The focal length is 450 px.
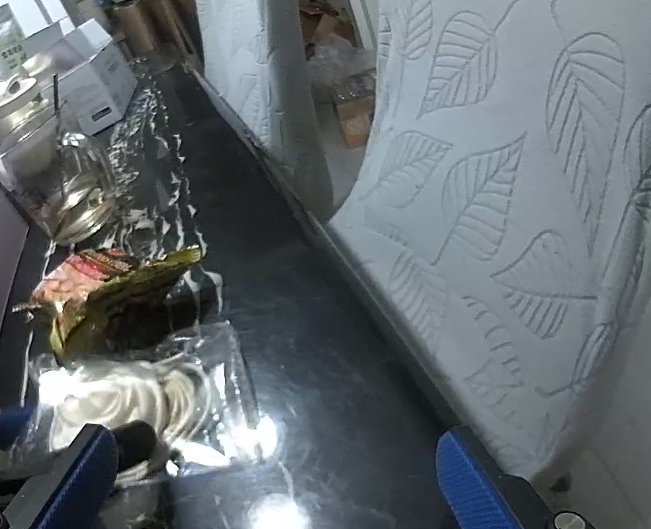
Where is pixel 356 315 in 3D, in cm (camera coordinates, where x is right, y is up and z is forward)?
(1.5, -2.4, 21.6)

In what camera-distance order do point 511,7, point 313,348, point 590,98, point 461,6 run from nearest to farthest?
point 313,348 → point 590,98 → point 511,7 → point 461,6

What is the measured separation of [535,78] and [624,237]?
0.493 ft

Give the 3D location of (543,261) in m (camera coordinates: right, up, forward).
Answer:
(0.191, 0.006, 0.361)

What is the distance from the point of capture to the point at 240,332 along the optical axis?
22.5cm

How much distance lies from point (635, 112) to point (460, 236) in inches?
8.87

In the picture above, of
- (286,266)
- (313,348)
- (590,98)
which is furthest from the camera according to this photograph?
(590,98)

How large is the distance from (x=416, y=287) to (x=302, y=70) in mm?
403

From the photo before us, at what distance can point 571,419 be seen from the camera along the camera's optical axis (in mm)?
354

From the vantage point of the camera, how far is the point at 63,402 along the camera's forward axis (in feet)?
0.616

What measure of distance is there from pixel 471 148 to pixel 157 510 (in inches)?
15.77

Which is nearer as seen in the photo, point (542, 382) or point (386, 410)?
point (386, 410)

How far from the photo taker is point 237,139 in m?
0.398

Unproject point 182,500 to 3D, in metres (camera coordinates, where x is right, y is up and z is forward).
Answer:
(-0.058, -0.098, 0.162)

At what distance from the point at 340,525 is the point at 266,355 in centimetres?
9.1

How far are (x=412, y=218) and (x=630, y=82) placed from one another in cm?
29.9

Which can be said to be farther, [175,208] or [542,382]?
[542,382]

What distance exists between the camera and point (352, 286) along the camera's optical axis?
233mm

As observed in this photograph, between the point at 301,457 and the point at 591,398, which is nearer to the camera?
the point at 301,457

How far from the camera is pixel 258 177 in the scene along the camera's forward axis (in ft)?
1.102

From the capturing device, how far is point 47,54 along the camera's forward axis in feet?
1.587

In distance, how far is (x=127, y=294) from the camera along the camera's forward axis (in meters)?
0.224

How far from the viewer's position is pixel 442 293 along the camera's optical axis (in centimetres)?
47.8
